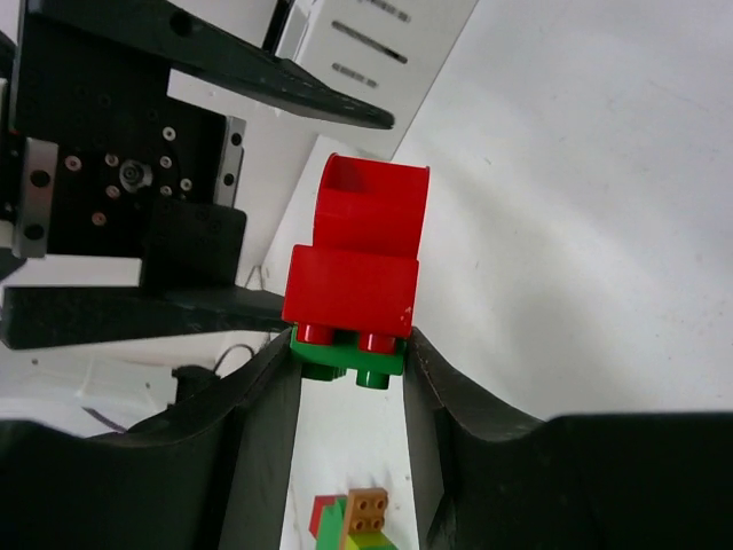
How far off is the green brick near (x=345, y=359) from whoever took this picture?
Approx. 11.9 cm
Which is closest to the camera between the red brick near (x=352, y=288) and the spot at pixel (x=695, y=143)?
The red brick near (x=352, y=288)
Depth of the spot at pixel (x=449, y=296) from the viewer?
Approx. 35.5 cm
